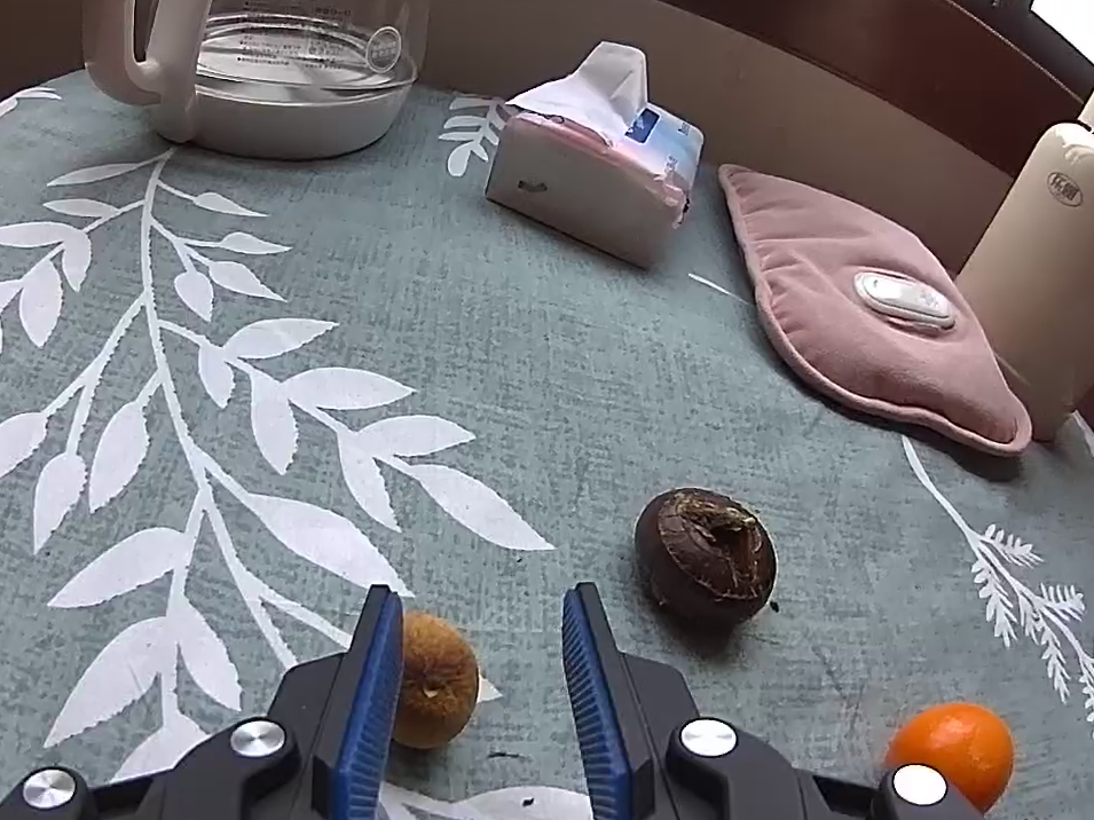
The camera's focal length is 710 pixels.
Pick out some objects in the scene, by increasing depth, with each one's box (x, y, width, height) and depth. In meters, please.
- orange fruit: [884, 702, 130, 111], 0.136 m
- tissue pack: [485, 42, 217, 226], 0.307 m
- pink hot water bag: [719, 165, 312, 289], 0.314 m

